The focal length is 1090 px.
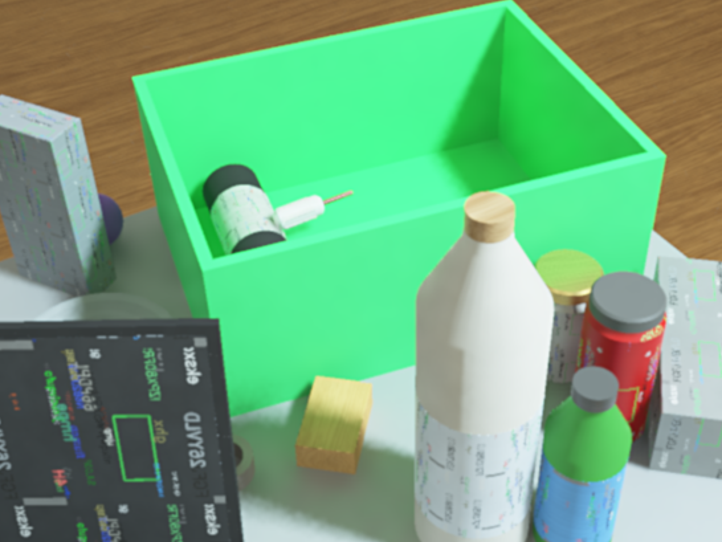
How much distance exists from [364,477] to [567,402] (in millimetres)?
208

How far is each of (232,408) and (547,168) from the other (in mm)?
422

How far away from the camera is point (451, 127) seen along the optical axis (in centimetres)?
120.0

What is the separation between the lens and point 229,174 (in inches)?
43.20

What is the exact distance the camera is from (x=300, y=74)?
1.090 metres

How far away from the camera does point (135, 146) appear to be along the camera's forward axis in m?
2.854

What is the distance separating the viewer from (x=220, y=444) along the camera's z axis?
0.773 metres

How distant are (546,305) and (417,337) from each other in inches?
3.35

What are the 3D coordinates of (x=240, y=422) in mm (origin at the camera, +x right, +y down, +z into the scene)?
(-103, 129, 937)

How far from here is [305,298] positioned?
2.893 ft

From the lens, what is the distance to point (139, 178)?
2.748m

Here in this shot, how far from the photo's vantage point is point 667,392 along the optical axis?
85.5 cm

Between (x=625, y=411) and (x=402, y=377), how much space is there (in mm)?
201

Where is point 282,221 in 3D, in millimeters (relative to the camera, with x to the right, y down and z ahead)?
(-74, -47, 1035)
